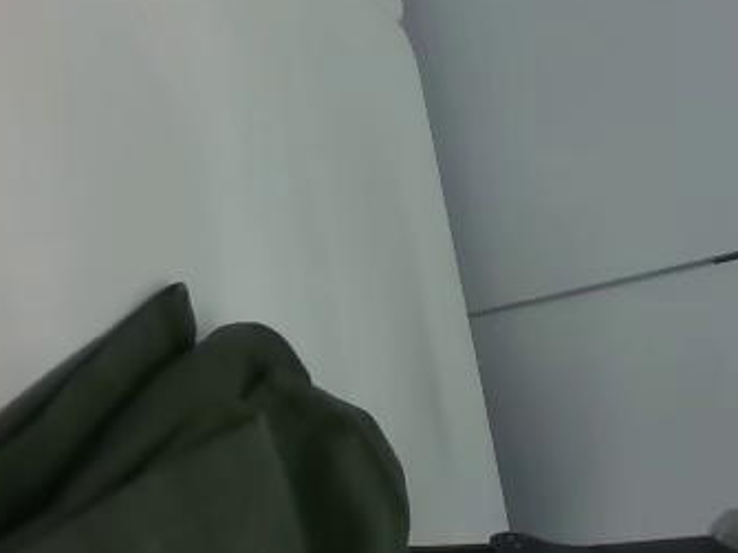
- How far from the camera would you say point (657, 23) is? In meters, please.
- 0.887m.
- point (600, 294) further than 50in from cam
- No.
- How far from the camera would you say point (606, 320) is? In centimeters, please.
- 88.3cm.
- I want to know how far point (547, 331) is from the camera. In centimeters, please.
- 89.6cm.
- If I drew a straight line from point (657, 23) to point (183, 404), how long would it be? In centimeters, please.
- 55.6cm.
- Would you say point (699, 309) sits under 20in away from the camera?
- No.
